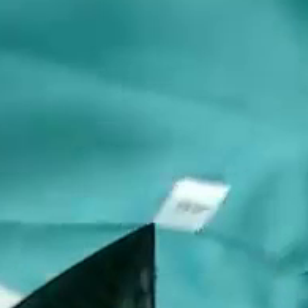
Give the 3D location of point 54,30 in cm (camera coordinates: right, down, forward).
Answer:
(-2.1, -2.7, 15.6)

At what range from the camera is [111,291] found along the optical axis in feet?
0.375

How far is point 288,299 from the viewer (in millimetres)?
191

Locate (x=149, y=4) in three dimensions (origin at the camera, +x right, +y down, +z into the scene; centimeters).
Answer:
(-0.1, -3.3, 15.8)

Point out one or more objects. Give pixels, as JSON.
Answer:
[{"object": "small white tag", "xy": [195, 206]}]

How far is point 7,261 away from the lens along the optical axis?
6.64 inches

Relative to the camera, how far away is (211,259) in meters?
0.186

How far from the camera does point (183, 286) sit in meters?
0.187

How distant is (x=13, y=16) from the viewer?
15.6 centimetres

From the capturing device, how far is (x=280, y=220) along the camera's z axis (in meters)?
0.184

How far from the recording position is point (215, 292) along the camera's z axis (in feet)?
0.621
